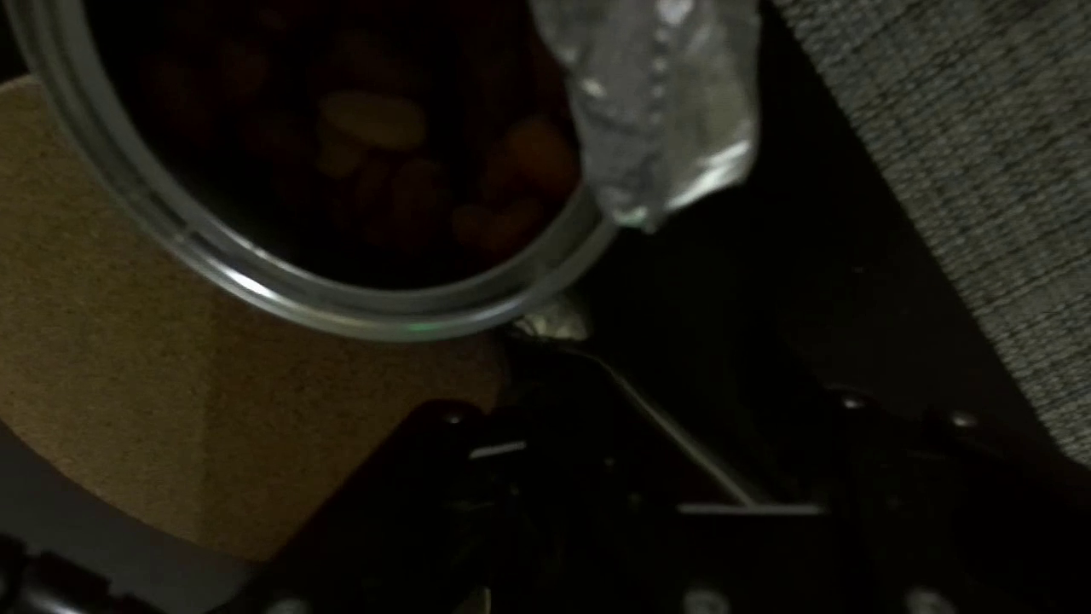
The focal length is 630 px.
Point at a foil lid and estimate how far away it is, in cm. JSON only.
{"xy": [657, 56], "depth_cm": 7.4}
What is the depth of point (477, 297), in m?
0.104
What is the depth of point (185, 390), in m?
0.199
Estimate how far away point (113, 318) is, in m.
0.185
